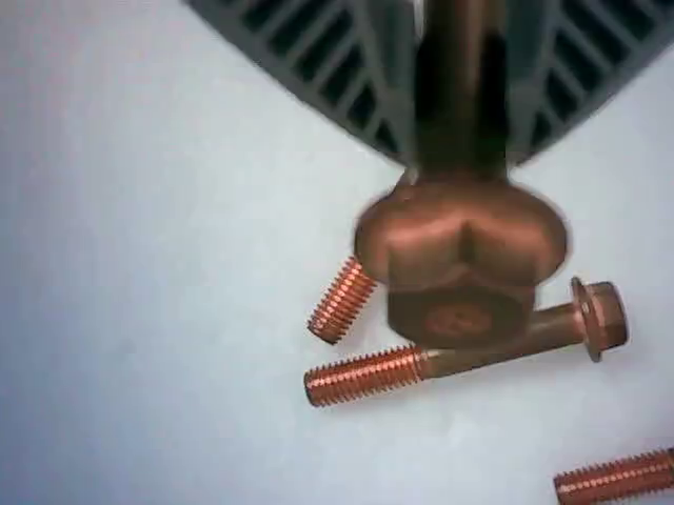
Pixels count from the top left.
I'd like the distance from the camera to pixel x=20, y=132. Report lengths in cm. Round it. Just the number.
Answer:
24
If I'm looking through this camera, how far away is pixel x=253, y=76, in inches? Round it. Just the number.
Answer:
9
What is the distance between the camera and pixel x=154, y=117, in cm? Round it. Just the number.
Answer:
24
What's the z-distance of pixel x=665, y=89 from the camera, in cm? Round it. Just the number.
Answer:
23
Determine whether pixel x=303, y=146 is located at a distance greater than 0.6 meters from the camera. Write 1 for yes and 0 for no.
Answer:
0
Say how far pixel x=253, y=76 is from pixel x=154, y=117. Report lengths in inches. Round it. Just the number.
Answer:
2
